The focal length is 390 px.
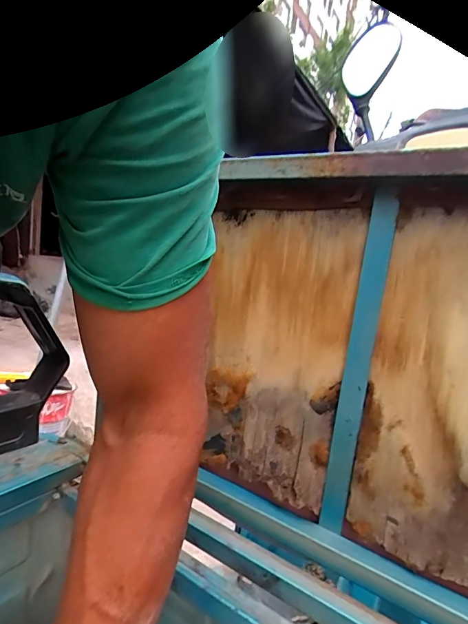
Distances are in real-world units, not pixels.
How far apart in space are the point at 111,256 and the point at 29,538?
36.5cm

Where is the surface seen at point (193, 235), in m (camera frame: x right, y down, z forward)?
(-0.024, -0.046, 0.235)

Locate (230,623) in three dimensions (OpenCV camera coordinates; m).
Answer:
(-0.003, 0.239, 0.298)

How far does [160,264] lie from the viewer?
0.749 ft

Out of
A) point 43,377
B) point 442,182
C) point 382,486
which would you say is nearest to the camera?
point 442,182

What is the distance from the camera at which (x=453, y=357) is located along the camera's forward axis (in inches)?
10.89

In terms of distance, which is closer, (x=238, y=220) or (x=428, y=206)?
(x=428, y=206)

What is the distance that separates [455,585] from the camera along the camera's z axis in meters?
0.278

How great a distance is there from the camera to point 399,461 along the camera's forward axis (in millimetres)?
301

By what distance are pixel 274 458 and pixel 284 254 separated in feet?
0.607

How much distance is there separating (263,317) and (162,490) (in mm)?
174

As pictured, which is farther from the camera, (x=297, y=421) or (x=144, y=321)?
(x=297, y=421)

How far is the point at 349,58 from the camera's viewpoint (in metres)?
0.753

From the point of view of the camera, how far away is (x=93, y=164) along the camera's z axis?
20.0cm

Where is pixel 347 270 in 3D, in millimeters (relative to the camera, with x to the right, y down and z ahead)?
(92, -34, 317)

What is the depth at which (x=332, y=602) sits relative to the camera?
11.35 inches

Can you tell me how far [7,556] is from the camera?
1.303 feet

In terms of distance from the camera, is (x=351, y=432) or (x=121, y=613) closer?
(x=121, y=613)

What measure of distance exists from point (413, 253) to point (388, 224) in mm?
29

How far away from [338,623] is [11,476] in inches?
12.90

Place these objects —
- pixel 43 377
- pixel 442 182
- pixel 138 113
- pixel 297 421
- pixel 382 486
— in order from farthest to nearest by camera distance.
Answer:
1. pixel 43 377
2. pixel 297 421
3. pixel 382 486
4. pixel 442 182
5. pixel 138 113

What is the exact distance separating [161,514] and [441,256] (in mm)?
261

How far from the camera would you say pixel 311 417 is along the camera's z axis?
1.107 feet
